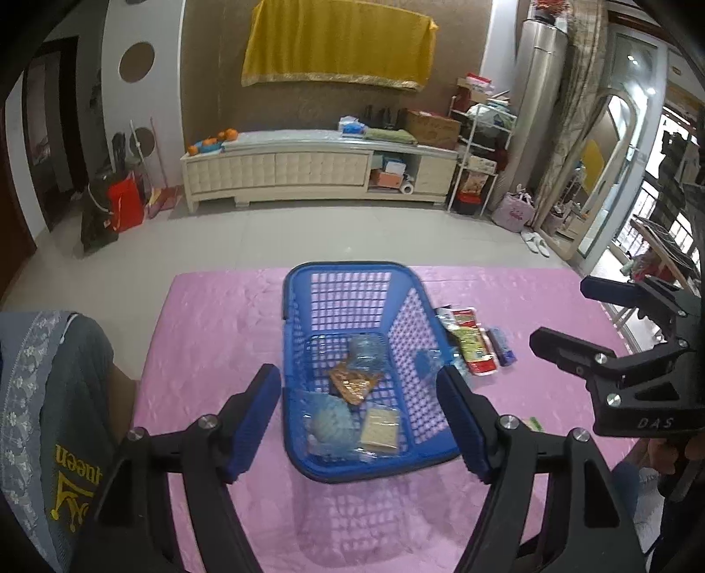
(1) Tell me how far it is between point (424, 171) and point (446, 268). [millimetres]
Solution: Roughly 1204 millimetres.
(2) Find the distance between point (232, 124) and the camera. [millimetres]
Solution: The depth is 1332 millimetres.
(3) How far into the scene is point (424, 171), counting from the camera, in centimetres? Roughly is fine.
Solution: 150 centimetres, roughly.
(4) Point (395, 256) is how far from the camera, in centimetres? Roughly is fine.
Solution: About 127 centimetres.
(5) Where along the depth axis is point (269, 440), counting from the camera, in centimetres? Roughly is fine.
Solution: Depth: 28 centimetres.
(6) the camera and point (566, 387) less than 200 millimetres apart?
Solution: no
